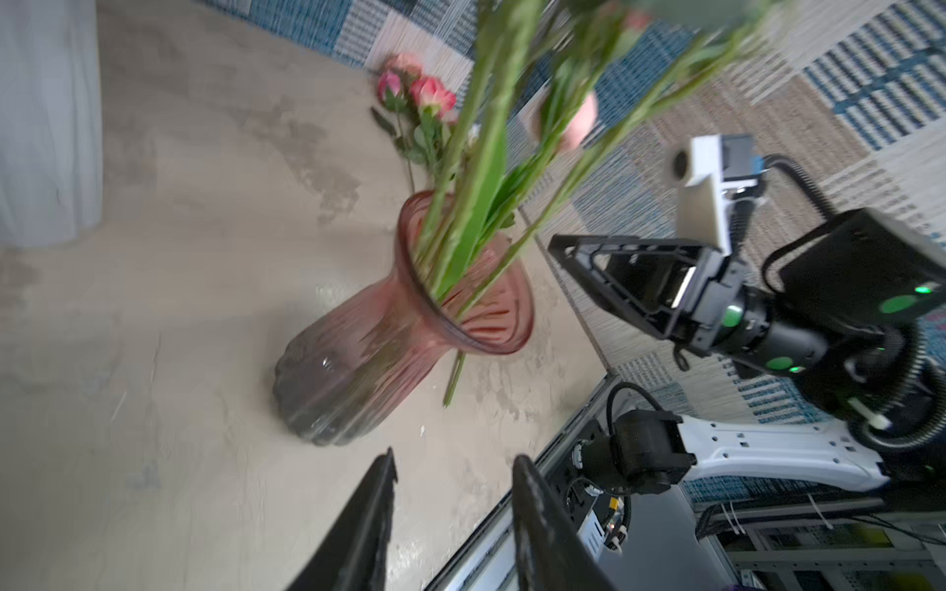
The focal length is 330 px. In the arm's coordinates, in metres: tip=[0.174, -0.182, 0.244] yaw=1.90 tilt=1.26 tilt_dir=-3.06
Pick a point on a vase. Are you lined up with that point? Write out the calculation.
Vase: pixel (356, 362)
Spot straight below the gripper: (243, 547)
Error right in the picture ≈ 0.010 m
Error up in the picture ≈ 0.088 m
Picture right, in the arm's axes = (cos(yaw), sin(yaw)) = (cos(1.90), sin(1.90)) = (-0.323, 0.946)
Picture up, in the arm's axes = (-sin(yaw), cos(yaw)) = (-0.946, -0.323)
Move = error right * picture right + error up * picture up = 0.010 * (-0.323, 0.946) + 0.088 * (-0.946, -0.323) = (-0.086, -0.019) m
Target = tip + move = (0.174, -0.182) + (-0.086, -0.019) = (0.088, -0.201) m
Length of the move = sqrt((-0.086)^2 + (-0.019)^2) = 0.088 m
Lined up (within 0.02 m)? 0.088 >= 0.02, so no
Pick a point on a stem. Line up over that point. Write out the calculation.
Stem: pixel (455, 380)
Spot straight below the gripper: (243, 547)
Error right in the picture ≈ 0.183 m
Error up in the picture ≈ 0.168 m
Picture right, in the arm's axes = (cos(yaw), sin(yaw)) = (cos(1.90), sin(1.90)) = (-0.323, 0.946)
Picture up, in the arm's axes = (-sin(yaw), cos(yaw)) = (-0.946, -0.323)
Move = error right * picture right + error up * picture up = 0.183 * (-0.323, 0.946) + 0.168 * (-0.946, -0.323) = (-0.218, 0.119) m
Target = tip + move = (0.174, -0.182) + (-0.218, 0.119) = (-0.044, -0.063) m
Length of the move = sqrt((-0.218)^2 + 0.119^2) = 0.248 m
Lined up to begin with (within 0.02 m)? 0.248 >= 0.02, so no
